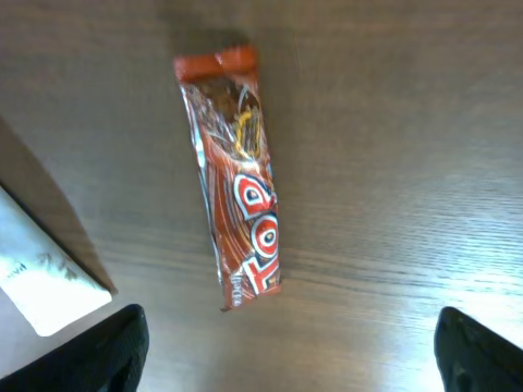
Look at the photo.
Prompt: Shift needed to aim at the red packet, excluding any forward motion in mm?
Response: 41 left, then 49 up

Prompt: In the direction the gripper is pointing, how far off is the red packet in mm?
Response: 132

